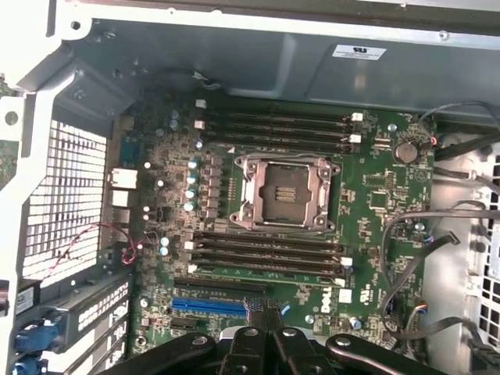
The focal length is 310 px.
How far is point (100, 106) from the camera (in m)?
0.23
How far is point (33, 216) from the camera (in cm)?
18.8
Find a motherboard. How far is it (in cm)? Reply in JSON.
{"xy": [269, 198], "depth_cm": 30.4}
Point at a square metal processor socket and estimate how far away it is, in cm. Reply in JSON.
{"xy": [285, 193], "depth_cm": 30.4}
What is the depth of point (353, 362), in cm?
9.1
